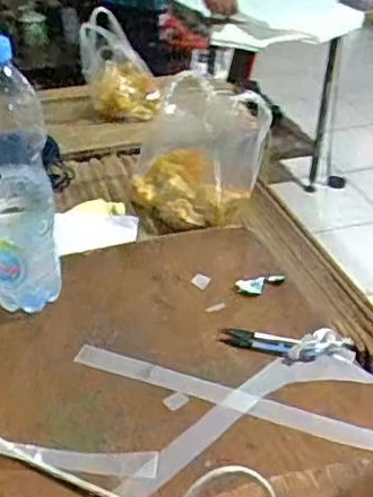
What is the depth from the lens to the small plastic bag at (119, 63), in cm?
133.7
